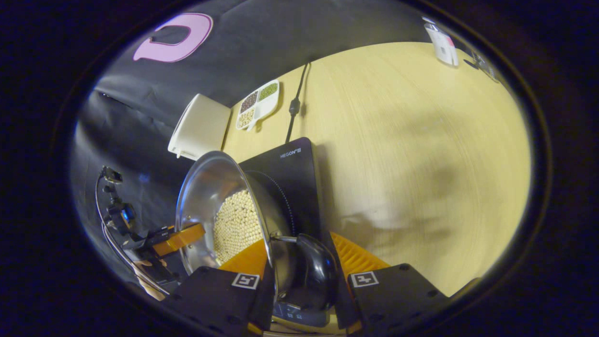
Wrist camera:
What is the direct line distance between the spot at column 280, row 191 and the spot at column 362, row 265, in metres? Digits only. 0.133
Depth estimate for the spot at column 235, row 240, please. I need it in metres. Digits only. 0.218
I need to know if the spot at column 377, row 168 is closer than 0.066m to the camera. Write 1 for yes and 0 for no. 0
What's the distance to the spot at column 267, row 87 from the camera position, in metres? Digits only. 0.347
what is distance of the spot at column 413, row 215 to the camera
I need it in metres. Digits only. 0.121
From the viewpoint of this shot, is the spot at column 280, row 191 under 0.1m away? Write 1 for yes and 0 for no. 0
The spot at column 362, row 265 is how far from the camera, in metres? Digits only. 0.074
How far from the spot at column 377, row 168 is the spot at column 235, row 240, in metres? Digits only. 0.248
